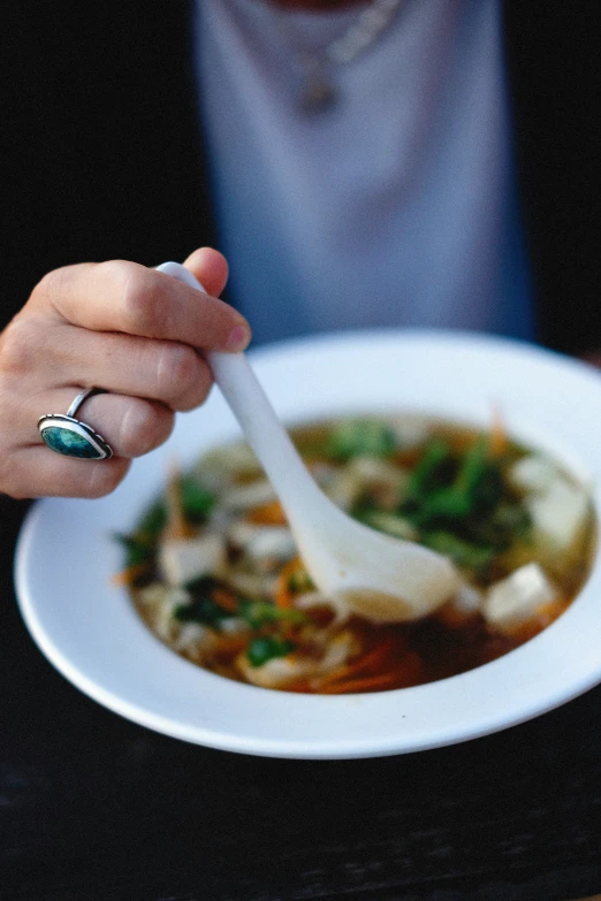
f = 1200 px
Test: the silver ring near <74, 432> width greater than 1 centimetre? yep
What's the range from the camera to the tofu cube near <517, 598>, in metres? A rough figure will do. about 0.37 metres
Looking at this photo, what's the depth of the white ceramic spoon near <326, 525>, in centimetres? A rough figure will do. about 36 centimetres
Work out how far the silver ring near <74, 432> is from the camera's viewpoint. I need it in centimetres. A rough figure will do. about 34 centimetres
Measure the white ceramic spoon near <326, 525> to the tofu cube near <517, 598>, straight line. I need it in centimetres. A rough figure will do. about 6 centimetres
